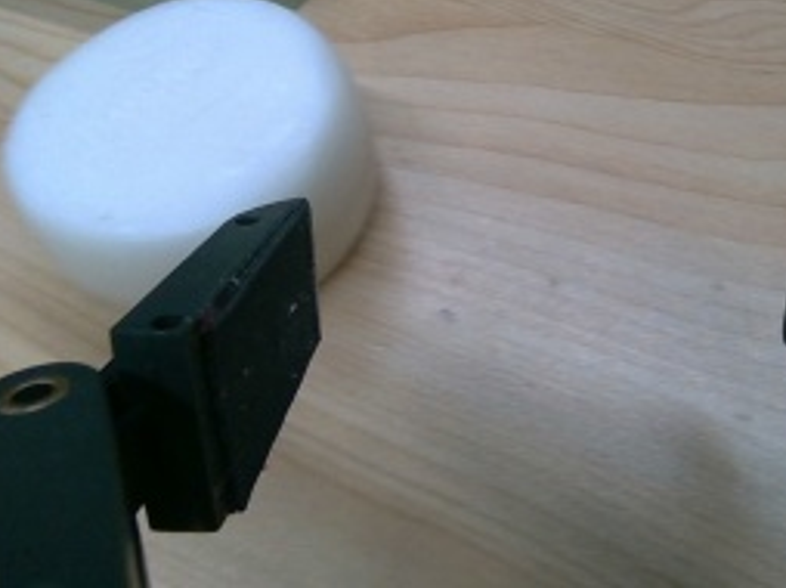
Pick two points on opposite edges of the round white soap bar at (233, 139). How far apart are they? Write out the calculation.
Real size ≈ 6.3 cm
Edge pixels: (8, 174), (363, 119)
Size in pixels = √((363 - 8)² + (174 - 119)²) = 359 px
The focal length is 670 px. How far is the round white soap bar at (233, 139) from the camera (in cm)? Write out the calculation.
Distance from the camera = focal length · real size / size in pixels = 670 · 6.3 / 359 = 11.8 cm
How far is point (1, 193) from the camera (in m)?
0.159
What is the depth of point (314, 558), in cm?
11.3
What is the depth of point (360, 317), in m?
0.136
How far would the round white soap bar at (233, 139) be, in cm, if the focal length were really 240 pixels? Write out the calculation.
Distance from the camera = focal length · real size / size in pixels = 240 · 6.3 / 359 = 4.2 cm
